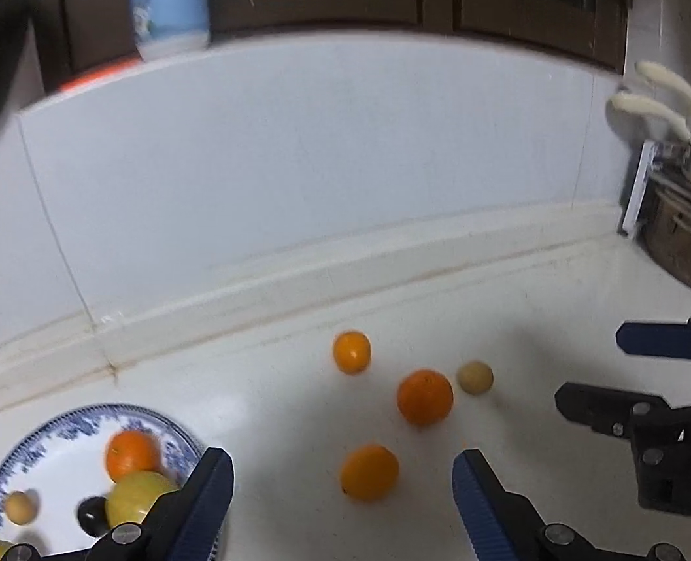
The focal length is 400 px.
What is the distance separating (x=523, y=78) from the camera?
36.1 centimetres

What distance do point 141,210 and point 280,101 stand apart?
5.47 inches

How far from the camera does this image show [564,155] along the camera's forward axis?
0.439 meters

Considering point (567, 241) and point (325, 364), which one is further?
point (567, 241)

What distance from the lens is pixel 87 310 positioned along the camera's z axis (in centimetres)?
30.7

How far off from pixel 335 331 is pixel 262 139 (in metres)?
0.180

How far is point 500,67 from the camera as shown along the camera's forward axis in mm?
345

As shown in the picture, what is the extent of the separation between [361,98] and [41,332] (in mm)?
350

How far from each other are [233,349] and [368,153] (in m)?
0.212

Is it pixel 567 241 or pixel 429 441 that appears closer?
pixel 429 441

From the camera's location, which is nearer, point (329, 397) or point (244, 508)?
point (244, 508)

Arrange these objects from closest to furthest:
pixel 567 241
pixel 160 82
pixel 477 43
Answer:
pixel 160 82, pixel 477 43, pixel 567 241

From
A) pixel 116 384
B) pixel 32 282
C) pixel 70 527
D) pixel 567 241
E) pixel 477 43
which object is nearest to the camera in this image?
pixel 70 527

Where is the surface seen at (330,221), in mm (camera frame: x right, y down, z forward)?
(-14, -54, 369)

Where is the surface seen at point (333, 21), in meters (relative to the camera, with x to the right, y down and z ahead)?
(-0.011, -0.255, 0.332)

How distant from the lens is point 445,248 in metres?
0.420

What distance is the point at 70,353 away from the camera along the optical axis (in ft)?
0.994

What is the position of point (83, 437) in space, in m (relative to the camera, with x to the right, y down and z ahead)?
(-0.212, 0.116, 0.254)

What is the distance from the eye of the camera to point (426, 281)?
42.4cm

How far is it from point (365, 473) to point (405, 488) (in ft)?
0.119

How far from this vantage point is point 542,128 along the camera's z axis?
40.4cm

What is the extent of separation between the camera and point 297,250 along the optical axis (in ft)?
1.212

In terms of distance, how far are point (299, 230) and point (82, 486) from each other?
281 millimetres
